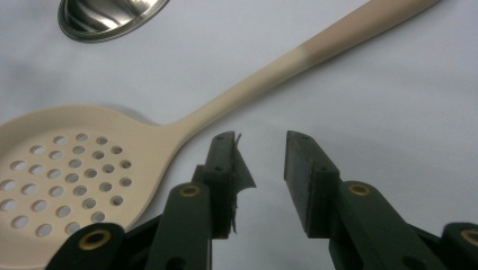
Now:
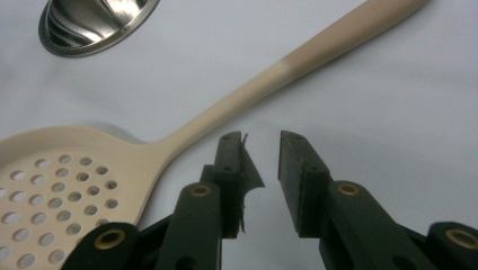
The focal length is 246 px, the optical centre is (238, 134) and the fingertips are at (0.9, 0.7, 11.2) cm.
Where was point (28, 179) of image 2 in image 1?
[47, 154]
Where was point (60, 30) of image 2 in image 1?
[78, 17]
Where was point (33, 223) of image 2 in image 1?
[51, 195]
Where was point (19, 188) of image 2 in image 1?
[38, 162]
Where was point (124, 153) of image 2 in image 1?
[139, 134]
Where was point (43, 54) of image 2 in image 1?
[62, 38]
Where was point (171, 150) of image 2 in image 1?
[185, 133]
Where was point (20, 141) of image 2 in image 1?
[40, 117]
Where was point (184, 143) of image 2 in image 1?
[198, 126]
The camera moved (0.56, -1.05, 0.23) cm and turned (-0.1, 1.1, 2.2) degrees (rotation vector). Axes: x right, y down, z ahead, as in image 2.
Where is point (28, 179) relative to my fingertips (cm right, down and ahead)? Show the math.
In image 1: (47, 154)
Lens distortion: small
Without the rotation = (47, 154) rotated by (0.1, -1.1, -2.2) degrees = (40, 161)
Shift in y = 161 − 179 = -18 px
Pixels from centre = 161 − 134 = 27 px
Depth = (focal length × move down − pixels from centre × move ahead) ÷ shift = (246 × (-1.05) − 27 × 0.23) ÷ (-18) = (-258.3 − 6.21) ÷ (-18) = -264.51 ÷ (-18) = 14.7 cm
Right of the camera ≈ -12.7 cm
Down from the camera ≈ 2.7 cm
From the fingertips = (right, down, depth) − fingertips = (-12.7, 2.7, 14.7) − (0.9, 0.7, 11.2) = (-13.6, 2.0, 3.5) cm
Between the fingers? no
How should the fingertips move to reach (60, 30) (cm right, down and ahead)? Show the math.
In image 1: (78, 17)
Lens distortion: small
Without the rotation = (78, 17) rotated by (0.1, -1.1, -2.2) degrees = (67, 21)
Shift in y = 21 − 30 = -9 px, too small to triangulate
Depth ≈ 24.2 cm
Right of the camera ≈ -17.8 cm
Down from the camera ≈ -10.4 cm
From the fingertips = (right, down, depth) − fingertips = (-17.8, -10.4, 24.2) − (0.9, 0.7, 11.2) = (-18.7, -11.1, 13.0) cm
Between the fingers? no
